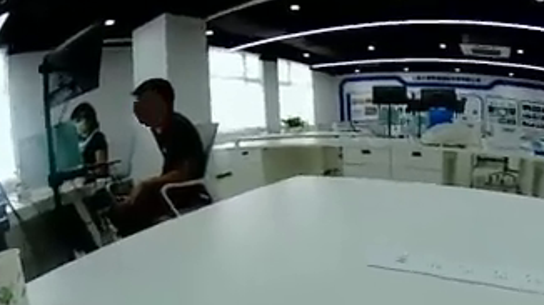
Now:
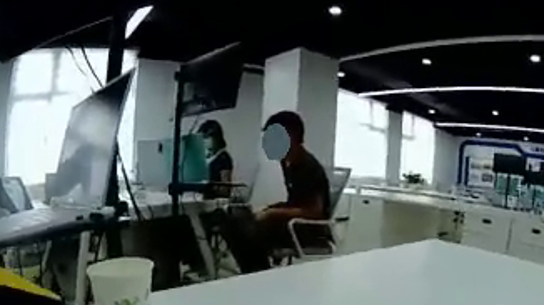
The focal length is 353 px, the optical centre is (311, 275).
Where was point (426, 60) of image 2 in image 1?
[294, 6]
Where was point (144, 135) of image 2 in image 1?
[23, 133]
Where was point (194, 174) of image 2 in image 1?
[68, 161]
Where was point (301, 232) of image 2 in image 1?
[175, 196]
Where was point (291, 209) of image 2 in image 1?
[165, 175]
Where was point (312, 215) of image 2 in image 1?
[184, 177]
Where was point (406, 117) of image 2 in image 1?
[281, 64]
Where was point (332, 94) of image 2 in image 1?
[203, 53]
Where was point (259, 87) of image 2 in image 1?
[128, 60]
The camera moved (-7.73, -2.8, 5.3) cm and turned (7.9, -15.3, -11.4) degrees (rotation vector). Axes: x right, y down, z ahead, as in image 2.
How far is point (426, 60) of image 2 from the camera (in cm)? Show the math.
Match in image 1: (294, 6)
Lens distortion: too large to triangulate
Estimated depth ≈ 419.3 cm
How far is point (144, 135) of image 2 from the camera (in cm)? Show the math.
Match in image 1: (23, 133)
Lens distortion: too large to triangulate
Estimated depth ≈ 403.9 cm
